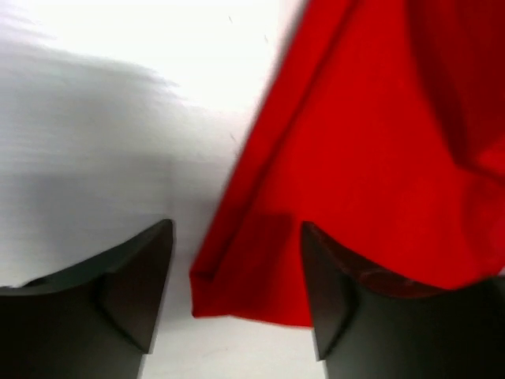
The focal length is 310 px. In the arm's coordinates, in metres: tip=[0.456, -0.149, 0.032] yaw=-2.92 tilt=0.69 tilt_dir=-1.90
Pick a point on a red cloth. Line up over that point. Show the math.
Red cloth: pixel (375, 144)
Going straight down, the gripper lands at: (228, 220)
Offset right in the image ≈ 0.079 m
Offset up in the image ≈ 0.036 m
Image right, in the arm's axes = (cos(yaw), sin(yaw)) = (cos(-2.92), sin(-2.92)) = (-0.976, -0.220)
Image up, in the arm's axes = (-sin(yaw), cos(yaw)) = (0.220, -0.976)
Move = offset right · image right + offset up · image up = 0.079 · (-0.976, -0.220) + 0.036 · (0.220, -0.976) = (-0.069, -0.053) m
New position = tip + move = (0.456, -0.149) + (-0.069, -0.053) = (0.387, -0.202) m
Length of the move = √((-0.069)² + (-0.053)²) = 0.087 m
Already lined up (within 0.02 m)? 0.087 ≥ 0.02, so no
